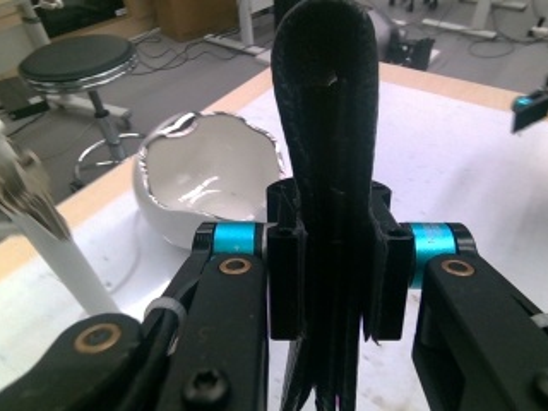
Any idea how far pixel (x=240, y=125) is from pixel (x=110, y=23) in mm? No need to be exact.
2494mm
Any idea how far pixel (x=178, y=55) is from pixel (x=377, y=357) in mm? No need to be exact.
2395mm
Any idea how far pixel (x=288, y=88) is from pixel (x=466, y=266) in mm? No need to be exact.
53mm
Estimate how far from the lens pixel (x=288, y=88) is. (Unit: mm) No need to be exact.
80mm
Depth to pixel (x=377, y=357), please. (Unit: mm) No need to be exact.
288mm
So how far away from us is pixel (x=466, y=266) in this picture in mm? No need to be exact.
74mm
